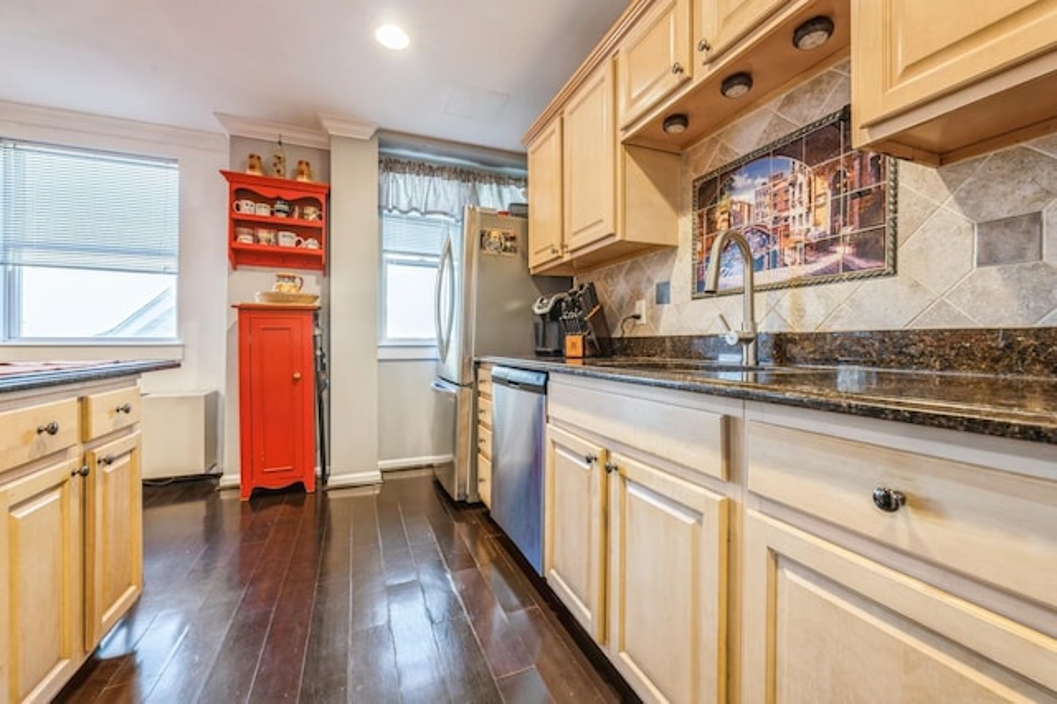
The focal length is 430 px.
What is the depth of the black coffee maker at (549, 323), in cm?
250.0
